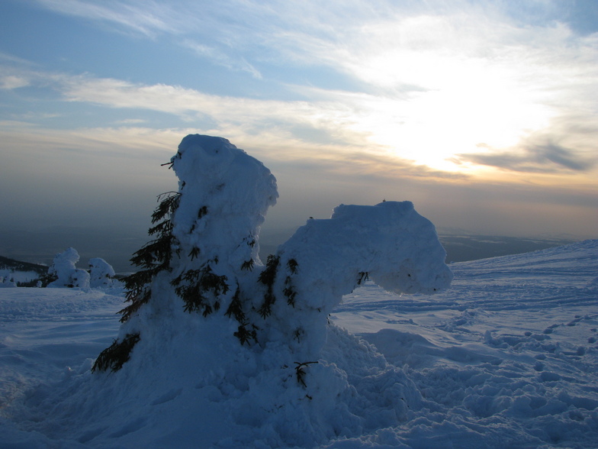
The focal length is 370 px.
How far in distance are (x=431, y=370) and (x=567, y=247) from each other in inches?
1136

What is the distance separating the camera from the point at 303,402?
5.31 metres

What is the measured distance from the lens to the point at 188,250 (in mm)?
6652

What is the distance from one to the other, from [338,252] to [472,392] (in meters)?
3.50

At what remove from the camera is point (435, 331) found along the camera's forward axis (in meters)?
11.3

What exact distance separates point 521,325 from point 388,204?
8.51 metres

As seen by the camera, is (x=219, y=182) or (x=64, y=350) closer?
(x=219, y=182)

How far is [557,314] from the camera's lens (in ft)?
42.8

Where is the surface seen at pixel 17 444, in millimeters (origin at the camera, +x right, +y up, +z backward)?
(-3042, -2367, -4016)

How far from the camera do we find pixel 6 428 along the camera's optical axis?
434cm

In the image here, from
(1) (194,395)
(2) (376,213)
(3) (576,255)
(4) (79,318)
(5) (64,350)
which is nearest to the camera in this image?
(1) (194,395)

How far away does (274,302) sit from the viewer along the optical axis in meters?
6.57

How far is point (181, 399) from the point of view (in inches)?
206

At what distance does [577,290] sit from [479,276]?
655 cm

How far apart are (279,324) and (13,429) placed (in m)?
3.78

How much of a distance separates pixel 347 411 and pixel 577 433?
3.24 m

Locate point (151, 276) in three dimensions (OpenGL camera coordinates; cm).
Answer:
(-270, -94, -680)

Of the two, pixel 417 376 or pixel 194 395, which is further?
pixel 417 376

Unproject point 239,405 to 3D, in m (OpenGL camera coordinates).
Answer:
(-0.83, -2.49, -5.14)

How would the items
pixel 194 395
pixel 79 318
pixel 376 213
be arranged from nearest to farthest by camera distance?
pixel 194 395 → pixel 376 213 → pixel 79 318

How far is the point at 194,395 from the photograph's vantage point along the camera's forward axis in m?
5.25

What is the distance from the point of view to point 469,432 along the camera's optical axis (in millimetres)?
5039

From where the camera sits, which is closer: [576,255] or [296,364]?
[296,364]
